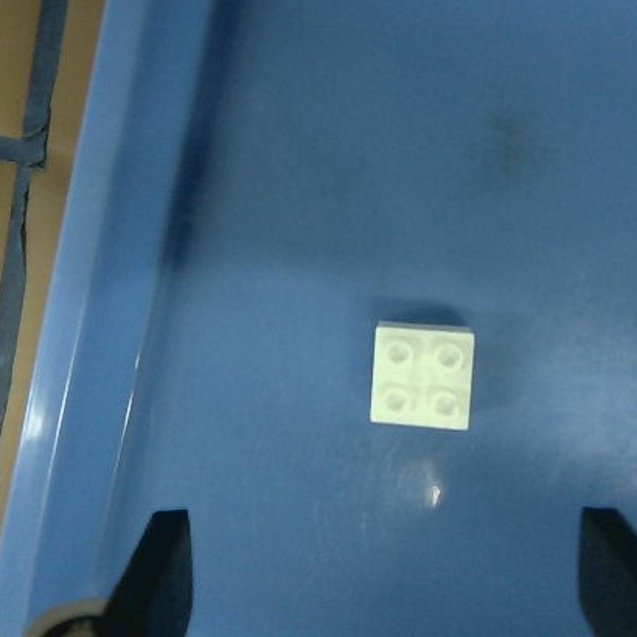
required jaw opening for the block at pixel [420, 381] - 0.034 m
